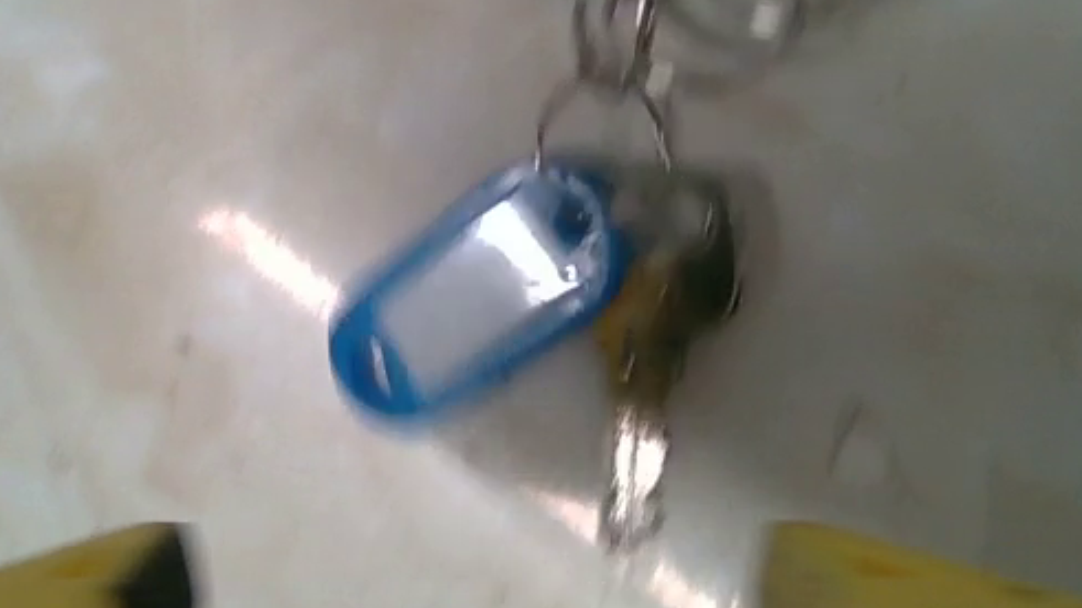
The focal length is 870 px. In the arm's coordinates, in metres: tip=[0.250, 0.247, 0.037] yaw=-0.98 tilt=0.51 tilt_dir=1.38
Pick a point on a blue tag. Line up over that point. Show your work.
Blue tag: pixel (521, 263)
Where the gripper would land: (547, 477)
Gap right in the picture ≈ -0.002 m
Gap up in the picture ≈ 0.030 m
Picture right, in the arm's axes = (cos(yaw), sin(yaw)) = (cos(-0.98), sin(-0.98)) = (0.557, -0.830)
Picture up, in the arm's axes = (-sin(yaw), cos(yaw)) = (0.830, 0.557)
Move = gap right × picture right + gap up × picture up = -0.002 × (0.557, -0.830) + 0.030 × (0.830, 0.557) = (0.024, 0.018) m
Target = tip + move = (0.250, 0.247) + (0.024, 0.018) = (0.274, 0.265) m
Distance to move = √(0.024² + 0.018²) = 0.030 m
Lined up before moving (within 0.02 m)? 0.030 ≥ 0.02, so no
